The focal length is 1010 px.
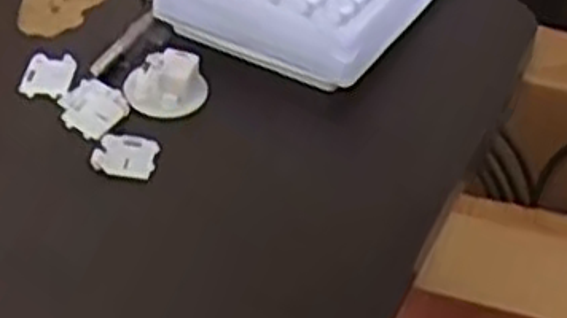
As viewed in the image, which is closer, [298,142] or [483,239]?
[298,142]

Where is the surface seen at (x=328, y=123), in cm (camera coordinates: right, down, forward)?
(1.8, -1.4, 40.4)

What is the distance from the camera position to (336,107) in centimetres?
40.4

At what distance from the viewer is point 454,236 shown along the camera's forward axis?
598 mm

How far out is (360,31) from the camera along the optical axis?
0.399 m

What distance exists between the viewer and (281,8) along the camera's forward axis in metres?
0.401

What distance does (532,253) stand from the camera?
583 millimetres

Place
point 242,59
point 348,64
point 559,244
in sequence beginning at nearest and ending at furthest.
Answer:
point 348,64, point 242,59, point 559,244

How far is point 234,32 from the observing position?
416 mm

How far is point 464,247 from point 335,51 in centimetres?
24.0

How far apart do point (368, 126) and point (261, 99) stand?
5.2 centimetres

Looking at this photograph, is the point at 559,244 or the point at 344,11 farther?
the point at 559,244

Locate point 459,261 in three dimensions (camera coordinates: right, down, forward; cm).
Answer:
(10.1, 5.9, 57.9)

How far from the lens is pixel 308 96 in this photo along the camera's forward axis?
414 mm

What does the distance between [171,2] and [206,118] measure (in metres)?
0.057

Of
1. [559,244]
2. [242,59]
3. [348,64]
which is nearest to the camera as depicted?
[348,64]

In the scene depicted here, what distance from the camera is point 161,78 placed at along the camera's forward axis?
398 mm

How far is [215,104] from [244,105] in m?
0.012

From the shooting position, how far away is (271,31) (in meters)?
0.403

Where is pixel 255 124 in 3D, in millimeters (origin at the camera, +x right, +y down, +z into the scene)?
(-11, -14, 409)

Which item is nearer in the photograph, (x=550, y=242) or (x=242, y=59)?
(x=242, y=59)

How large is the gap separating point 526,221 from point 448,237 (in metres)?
0.053

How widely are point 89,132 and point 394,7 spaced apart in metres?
0.136
